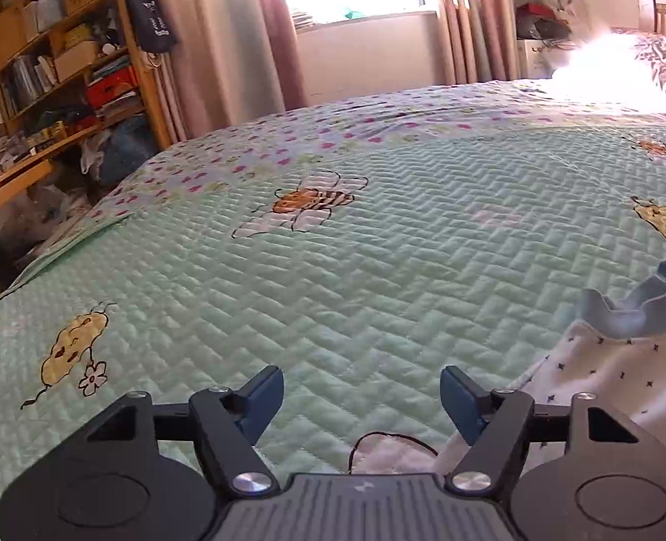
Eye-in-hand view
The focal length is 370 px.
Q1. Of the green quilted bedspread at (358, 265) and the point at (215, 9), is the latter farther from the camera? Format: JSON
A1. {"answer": true}

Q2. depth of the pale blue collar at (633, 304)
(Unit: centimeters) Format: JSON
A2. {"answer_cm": 18.8}

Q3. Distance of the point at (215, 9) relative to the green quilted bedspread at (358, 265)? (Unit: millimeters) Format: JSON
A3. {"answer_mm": 2000}

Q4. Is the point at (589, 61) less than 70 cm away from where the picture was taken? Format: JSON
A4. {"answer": false}

